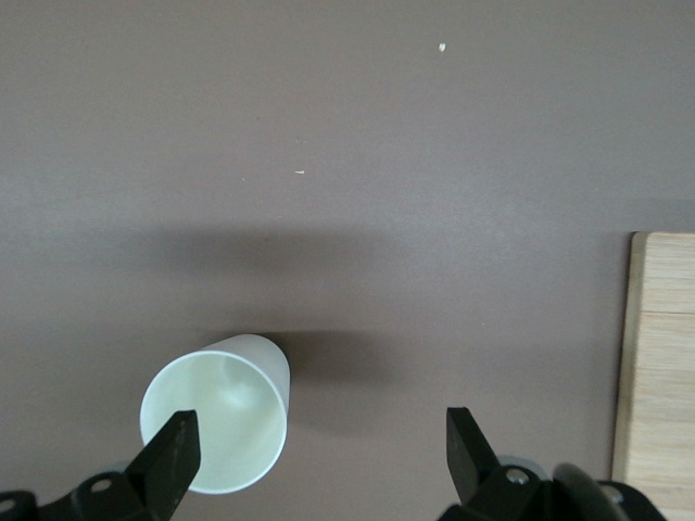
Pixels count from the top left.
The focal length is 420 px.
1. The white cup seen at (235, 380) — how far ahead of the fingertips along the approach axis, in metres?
About 0.125 metres
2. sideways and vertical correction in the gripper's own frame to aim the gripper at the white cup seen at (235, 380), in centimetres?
6.8 centimetres to the left, then 3.7 centimetres down
